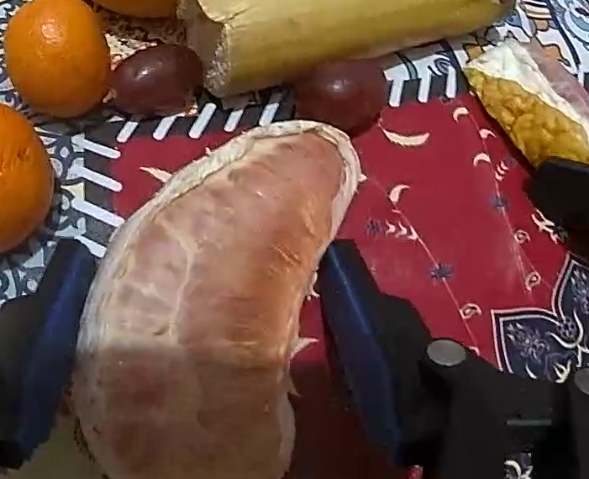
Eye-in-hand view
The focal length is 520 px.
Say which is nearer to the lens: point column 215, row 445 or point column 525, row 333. point column 215, row 445
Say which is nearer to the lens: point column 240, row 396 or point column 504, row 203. point column 240, row 396
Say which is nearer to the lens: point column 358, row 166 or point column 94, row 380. point column 94, row 380
